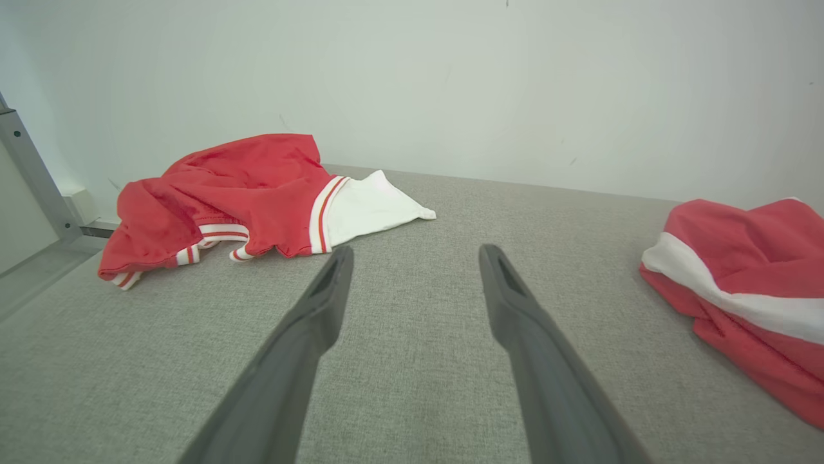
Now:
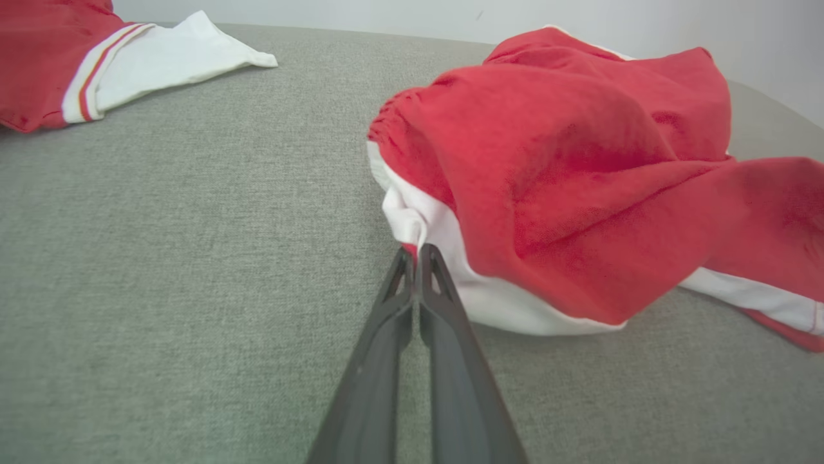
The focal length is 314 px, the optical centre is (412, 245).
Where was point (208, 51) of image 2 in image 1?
[388, 203]
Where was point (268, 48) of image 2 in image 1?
[425, 201]
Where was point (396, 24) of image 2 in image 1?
[501, 165]
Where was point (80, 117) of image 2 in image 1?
[320, 250]
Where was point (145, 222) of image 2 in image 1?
[370, 335]
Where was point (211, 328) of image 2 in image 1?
[420, 422]
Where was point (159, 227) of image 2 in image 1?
[380, 340]
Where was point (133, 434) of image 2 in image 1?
out of view
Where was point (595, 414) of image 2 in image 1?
out of view
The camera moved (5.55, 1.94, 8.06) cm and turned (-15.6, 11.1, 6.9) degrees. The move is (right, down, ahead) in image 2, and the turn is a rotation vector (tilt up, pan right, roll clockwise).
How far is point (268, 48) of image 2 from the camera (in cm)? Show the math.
Match in image 1: (425, 201)
Lens distortion: small
Without the rotation = (425, 201) rotated by (15.6, -11.1, -6.9) degrees = (351, 109)
Parallax in x = 351 − 268 = 83 px
Pixels from centre = 351 − 412 = -61 px
Depth = (focal length × move right − pixels from centre × move ahead) ÷ parallax = (314 × 5.55 − (-61) × 8.06) ÷ 83 = (1742.7 − (-491.66)) ÷ 83 = 2234.36 ÷ 83 = 26.9 cm
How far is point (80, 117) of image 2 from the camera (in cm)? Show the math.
Match in image 1: (320, 250)
Lens distortion: too large to triangulate
Depth ≈ 17.1 cm
